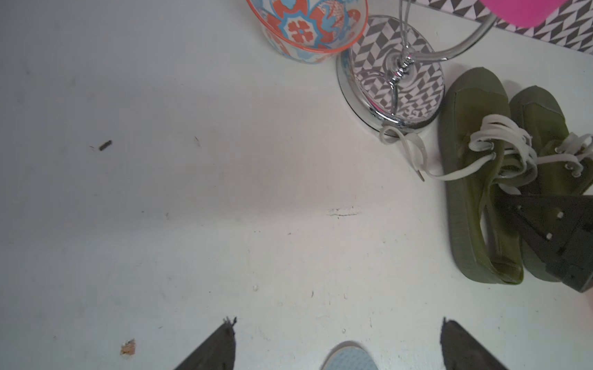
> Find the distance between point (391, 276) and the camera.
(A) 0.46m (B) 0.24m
B
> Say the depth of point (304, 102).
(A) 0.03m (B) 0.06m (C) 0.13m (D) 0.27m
D
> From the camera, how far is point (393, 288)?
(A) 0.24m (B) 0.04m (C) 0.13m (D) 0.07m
A
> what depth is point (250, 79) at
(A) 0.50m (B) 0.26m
B
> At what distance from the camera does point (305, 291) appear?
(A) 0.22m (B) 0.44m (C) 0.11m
A
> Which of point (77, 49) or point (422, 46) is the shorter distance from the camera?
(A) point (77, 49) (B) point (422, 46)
A
